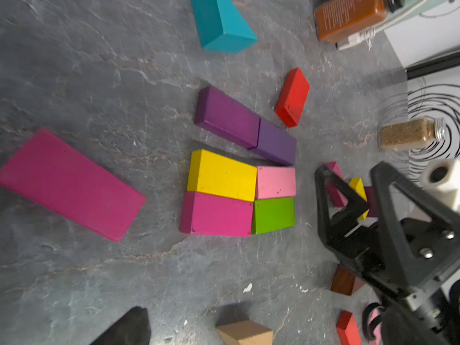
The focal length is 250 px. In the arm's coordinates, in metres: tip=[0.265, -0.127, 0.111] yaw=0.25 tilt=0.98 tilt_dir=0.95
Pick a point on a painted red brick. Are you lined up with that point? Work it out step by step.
Painted red brick: pixel (293, 97)
Spot straight below the gripper: (145, 268)
Offset right in the image ≈ 0.150 m
Offset up in the image ≈ 0.150 m
Image right, in the arm's axes = (cos(yaw), sin(yaw)) = (cos(0.25), sin(0.25)) = (0.969, 0.247)
Image up, in the arm's axes = (-sin(yaw), cos(yaw)) = (-0.247, 0.969)
Move = offset right * image right + offset up * image up = 0.150 * (0.969, 0.247) + 0.150 * (-0.247, 0.969) = (0.108, 0.182) m
Goal = tip + move = (0.265, -0.127) + (0.108, 0.182) = (0.373, 0.055) m
Length of the move = sqrt(0.108^2 + 0.182^2) = 0.212 m
Lined up (within 0.02 m)? 0.212 >= 0.02, so no
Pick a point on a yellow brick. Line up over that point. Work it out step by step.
Yellow brick: pixel (221, 175)
Spot straight below the gripper: (145, 268)
Offset right in the image ≈ 0.051 m
Offset up in the image ≈ 0.061 m
Image right, in the arm's axes = (cos(yaw), sin(yaw)) = (cos(0.25), sin(0.25)) = (0.969, 0.247)
Image up, in the arm's axes = (-sin(yaw), cos(yaw)) = (-0.247, 0.969)
Move = offset right * image right + offset up * image up = 0.051 * (0.969, 0.247) + 0.061 * (-0.247, 0.969) = (0.034, 0.072) m
Goal = tip + move = (0.265, -0.127) + (0.034, 0.072) = (0.299, -0.055) m
Length of the move = sqrt(0.034^2 + 0.072^2) = 0.080 m
Lined up before the move (within 0.02 m)? 0.080 >= 0.02, so no
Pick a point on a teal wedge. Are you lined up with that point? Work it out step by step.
Teal wedge: pixel (219, 15)
Spot straight below the gripper: (145, 268)
Offset right in the image ≈ 0.036 m
Offset up in the image ≈ 0.173 m
Image right, in the arm's axes = (cos(yaw), sin(yaw)) = (cos(0.25), sin(0.25)) = (0.969, 0.247)
Image up, in the arm's axes = (-sin(yaw), cos(yaw)) = (-0.247, 0.969)
Move = offset right * image right + offset up * image up = 0.036 * (0.969, 0.247) + 0.173 * (-0.247, 0.969) = (-0.008, 0.177) m
Goal = tip + move = (0.265, -0.127) + (-0.008, 0.177) = (0.257, 0.050) m
Length of the move = sqrt((-0.008)^2 + 0.177^2) = 0.177 m
Lined up (within 0.02 m)? 0.177 >= 0.02, so no
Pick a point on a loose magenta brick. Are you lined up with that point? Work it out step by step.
Loose magenta brick: pixel (67, 183)
Spot straight below the gripper: (145, 268)
Offset right in the image ≈ -0.046 m
Offset up in the image ≈ 0.051 m
Image right, in the arm's axes = (cos(yaw), sin(yaw)) = (cos(0.25), sin(0.25)) = (0.969, 0.247)
Image up, in the arm's axes = (-sin(yaw), cos(yaw)) = (-0.247, 0.969)
Move = offset right * image right + offset up * image up = -0.046 * (0.969, 0.247) + 0.051 * (-0.247, 0.969) = (-0.057, 0.038) m
Goal = tip + move = (0.265, -0.127) + (-0.057, 0.038) = (0.208, -0.089) m
Length of the move = sqrt((-0.057)^2 + 0.038^2) = 0.069 m
Lined up (within 0.02 m)? 0.069 >= 0.02, so no
